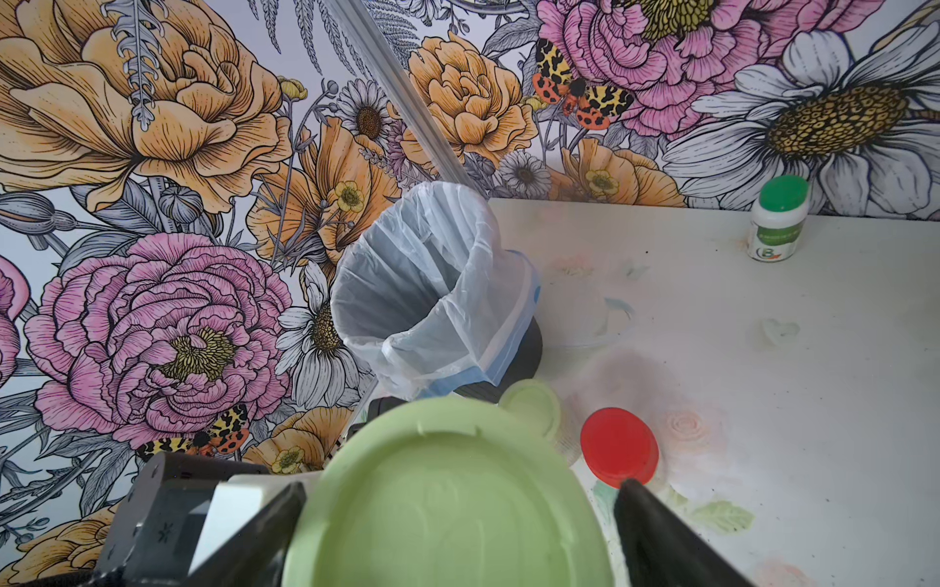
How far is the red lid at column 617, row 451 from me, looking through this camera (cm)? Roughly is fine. 32 cm
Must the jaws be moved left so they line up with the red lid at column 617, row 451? No
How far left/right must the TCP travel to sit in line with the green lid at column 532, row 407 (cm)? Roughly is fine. Right: 8 cm
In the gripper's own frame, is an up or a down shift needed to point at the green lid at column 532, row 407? Down
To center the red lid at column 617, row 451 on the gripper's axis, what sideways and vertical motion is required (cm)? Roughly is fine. Right: 15 cm and down: 17 cm
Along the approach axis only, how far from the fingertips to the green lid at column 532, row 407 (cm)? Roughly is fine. 23 cm
